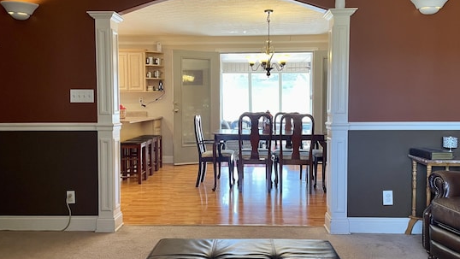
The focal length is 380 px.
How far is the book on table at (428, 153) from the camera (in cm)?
303.9
